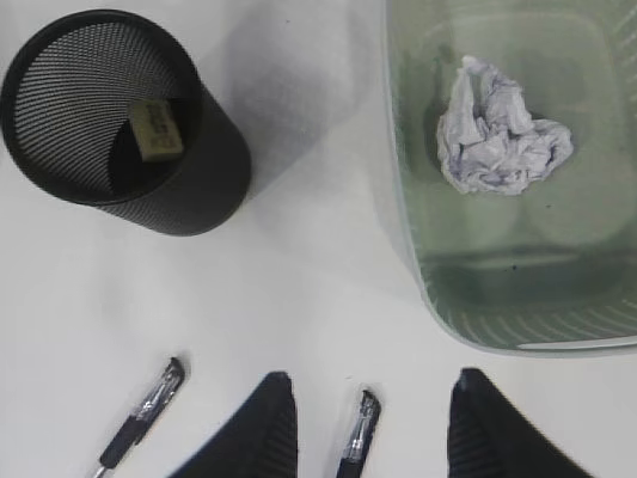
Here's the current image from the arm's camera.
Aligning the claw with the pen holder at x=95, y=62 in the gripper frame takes 12.3 cm left and 4.5 cm up.
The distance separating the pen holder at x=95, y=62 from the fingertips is 23.1 cm.
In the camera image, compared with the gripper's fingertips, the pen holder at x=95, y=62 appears higher.
